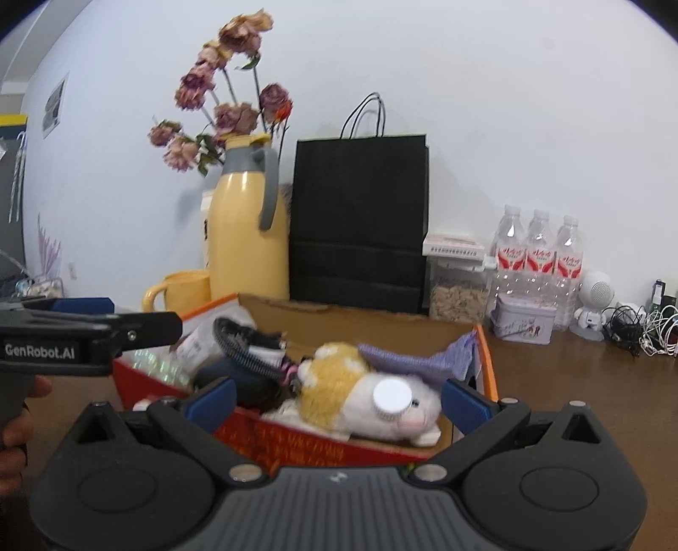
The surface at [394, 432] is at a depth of 21.5 centimetres.
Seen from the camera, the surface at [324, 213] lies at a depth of 55.7 centimetres.
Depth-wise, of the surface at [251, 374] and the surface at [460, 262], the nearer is the surface at [251, 374].
